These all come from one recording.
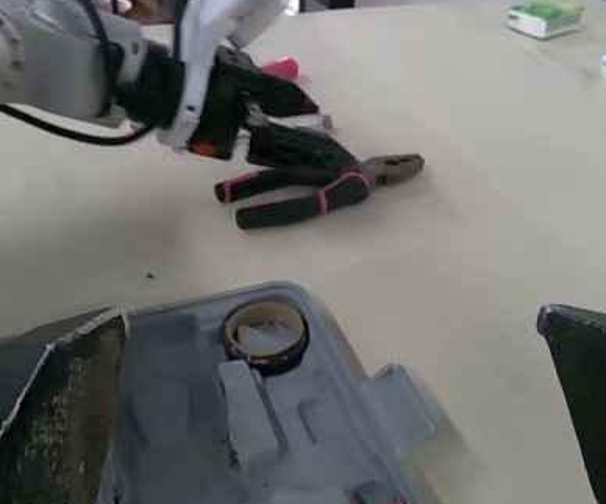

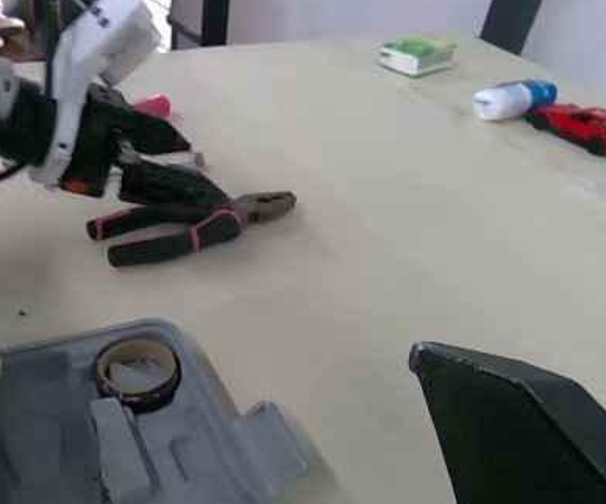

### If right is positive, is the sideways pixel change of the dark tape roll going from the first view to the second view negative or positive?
negative

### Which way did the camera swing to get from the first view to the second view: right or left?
right

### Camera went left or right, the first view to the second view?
right

